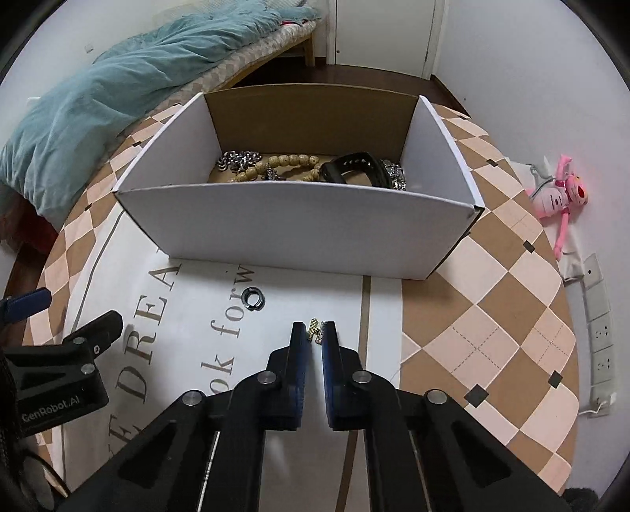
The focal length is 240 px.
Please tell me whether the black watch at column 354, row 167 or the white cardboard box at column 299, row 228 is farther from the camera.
Farther: the black watch
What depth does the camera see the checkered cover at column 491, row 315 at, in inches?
5.1 in or so.
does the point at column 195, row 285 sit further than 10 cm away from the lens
Yes.
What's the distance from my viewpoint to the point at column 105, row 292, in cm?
Estimated at 13.8 cm.
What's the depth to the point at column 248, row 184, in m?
The camera is 0.085 m from the point at column 248, row 184.
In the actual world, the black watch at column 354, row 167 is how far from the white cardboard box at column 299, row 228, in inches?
Straight line: 4.1 in.
